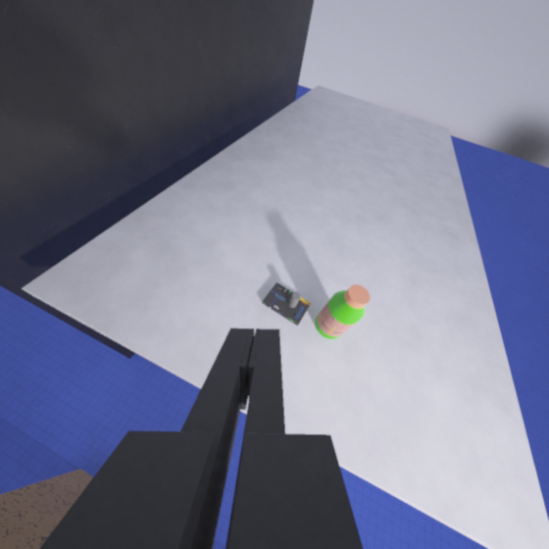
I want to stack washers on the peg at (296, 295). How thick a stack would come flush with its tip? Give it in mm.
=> 31
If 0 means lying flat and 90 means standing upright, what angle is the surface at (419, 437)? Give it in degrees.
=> 0
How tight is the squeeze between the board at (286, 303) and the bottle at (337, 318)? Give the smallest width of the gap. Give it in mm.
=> 20
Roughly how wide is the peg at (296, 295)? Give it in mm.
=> 14
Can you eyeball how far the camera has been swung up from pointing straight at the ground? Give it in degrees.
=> 36
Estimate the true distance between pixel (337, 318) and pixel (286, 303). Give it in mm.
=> 99
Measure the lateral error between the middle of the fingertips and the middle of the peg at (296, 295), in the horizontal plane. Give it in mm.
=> 150
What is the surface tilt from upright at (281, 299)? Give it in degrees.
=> 90
